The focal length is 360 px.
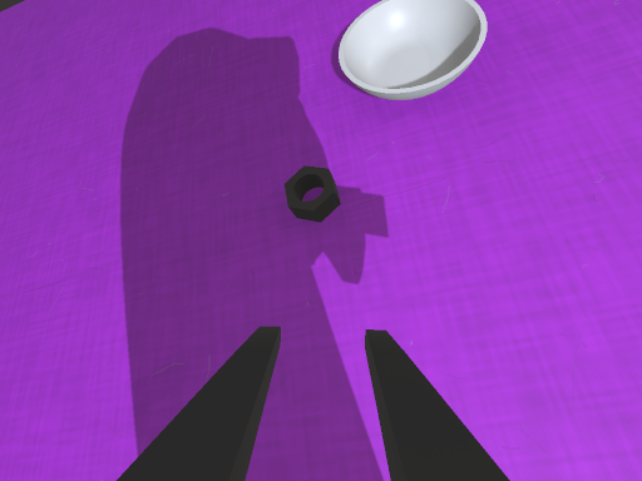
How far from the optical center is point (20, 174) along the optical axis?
0.292 meters

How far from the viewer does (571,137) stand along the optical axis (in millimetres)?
172

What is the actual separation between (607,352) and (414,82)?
162 millimetres

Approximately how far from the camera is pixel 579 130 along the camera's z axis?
0.563 ft

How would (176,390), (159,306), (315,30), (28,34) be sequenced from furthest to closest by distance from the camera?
(28,34) > (315,30) > (159,306) > (176,390)

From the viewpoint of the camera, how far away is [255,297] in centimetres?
18.6

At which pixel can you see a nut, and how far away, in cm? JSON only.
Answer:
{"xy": [309, 183], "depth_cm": 19.8}

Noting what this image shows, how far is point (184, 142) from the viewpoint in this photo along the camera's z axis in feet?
0.821

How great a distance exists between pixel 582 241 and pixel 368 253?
0.301 ft

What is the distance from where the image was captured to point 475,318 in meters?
0.152

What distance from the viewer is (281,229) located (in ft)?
0.649

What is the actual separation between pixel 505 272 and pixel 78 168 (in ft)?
0.982

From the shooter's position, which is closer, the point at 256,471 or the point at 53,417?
the point at 256,471

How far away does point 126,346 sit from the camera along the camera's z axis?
19.7 cm

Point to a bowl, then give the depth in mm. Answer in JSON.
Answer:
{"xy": [411, 46], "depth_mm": 219}

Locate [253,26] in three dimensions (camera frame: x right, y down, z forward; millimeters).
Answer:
(-53, -169, 281)

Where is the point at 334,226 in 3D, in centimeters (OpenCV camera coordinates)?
(0.7, -0.8, 18.9)

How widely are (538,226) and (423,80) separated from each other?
0.105 m

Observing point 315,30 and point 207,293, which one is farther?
point 315,30
